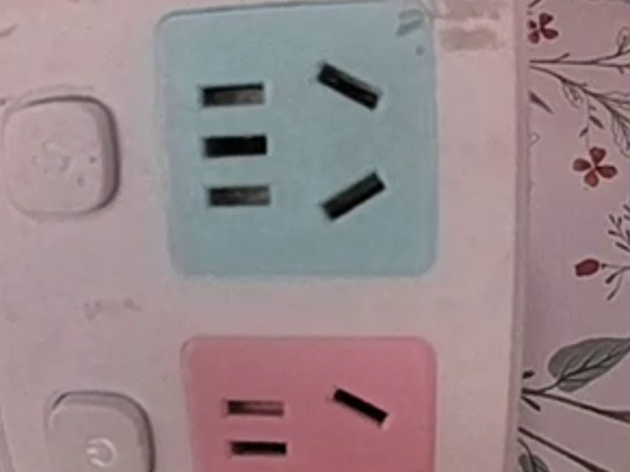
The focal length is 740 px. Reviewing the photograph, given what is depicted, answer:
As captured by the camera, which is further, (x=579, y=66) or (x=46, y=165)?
(x=579, y=66)

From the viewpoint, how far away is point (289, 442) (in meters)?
0.10

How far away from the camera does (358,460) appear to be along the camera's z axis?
96mm

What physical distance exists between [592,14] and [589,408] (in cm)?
14.6

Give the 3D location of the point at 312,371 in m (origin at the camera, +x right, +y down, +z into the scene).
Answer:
(0.000, 0.017, 0.093)

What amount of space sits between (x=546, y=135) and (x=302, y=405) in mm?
185

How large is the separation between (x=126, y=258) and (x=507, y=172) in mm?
49

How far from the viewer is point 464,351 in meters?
0.09

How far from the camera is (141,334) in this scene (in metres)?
0.10

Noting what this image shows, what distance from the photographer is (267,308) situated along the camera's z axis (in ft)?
0.30

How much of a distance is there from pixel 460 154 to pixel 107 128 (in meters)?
0.04

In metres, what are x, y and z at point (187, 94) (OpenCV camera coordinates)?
(-0.015, -0.017, 0.087)

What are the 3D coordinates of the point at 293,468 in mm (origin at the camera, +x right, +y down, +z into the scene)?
(-3, 31, 97)

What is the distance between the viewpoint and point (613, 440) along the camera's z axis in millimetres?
204

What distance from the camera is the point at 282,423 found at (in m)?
0.10

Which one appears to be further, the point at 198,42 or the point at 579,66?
the point at 579,66

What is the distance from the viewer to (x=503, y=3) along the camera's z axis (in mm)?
81

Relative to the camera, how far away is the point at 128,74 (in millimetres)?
88

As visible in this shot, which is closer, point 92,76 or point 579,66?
point 92,76

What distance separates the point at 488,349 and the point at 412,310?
0.036 feet
